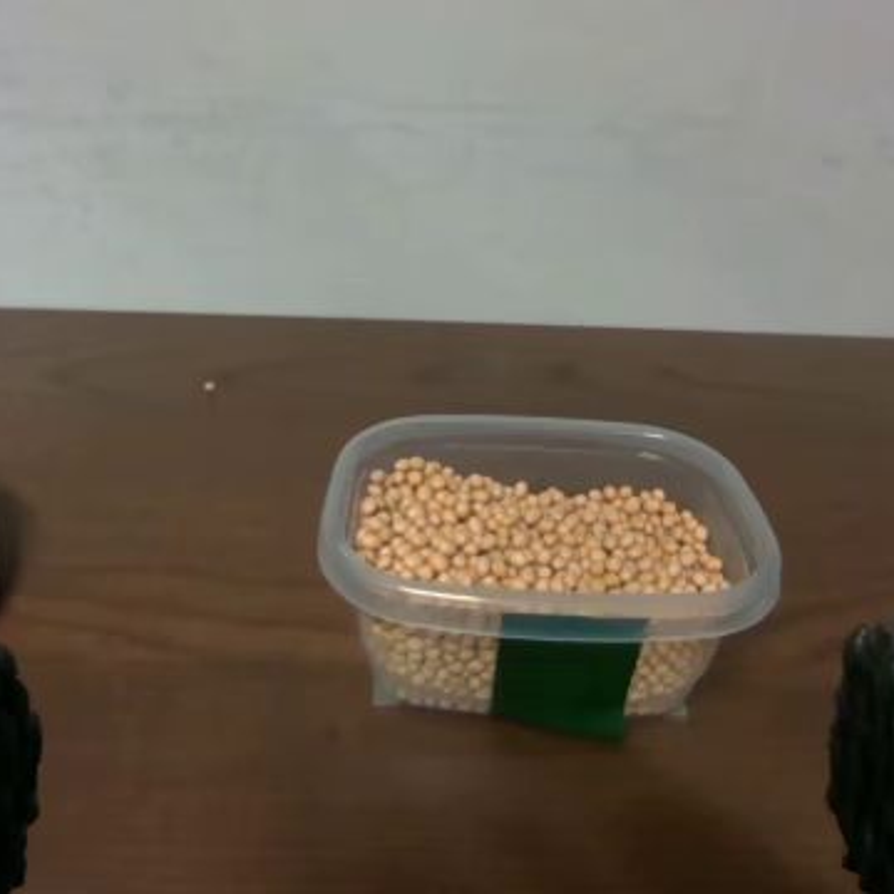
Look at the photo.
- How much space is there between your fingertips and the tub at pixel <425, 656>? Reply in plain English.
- That's about 18.4 centimetres.
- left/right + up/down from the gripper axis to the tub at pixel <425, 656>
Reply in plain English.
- Move the gripper 0.2 centimetres right and 11.0 centimetres down.
